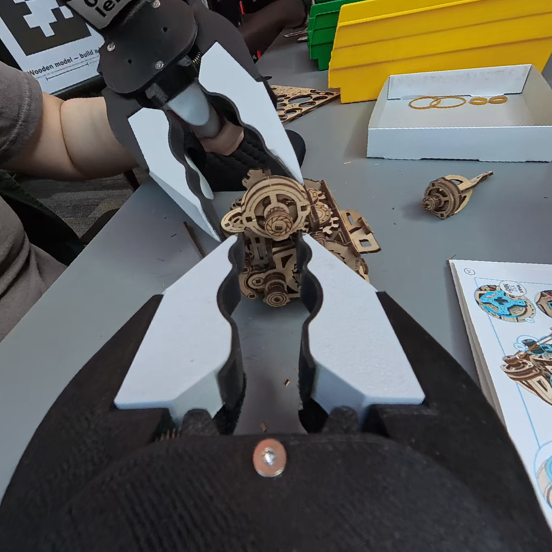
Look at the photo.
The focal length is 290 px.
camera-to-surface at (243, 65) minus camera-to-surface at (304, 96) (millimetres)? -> -327
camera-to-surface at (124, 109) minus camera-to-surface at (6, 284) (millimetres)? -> -104
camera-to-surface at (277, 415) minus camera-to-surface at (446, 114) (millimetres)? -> -199
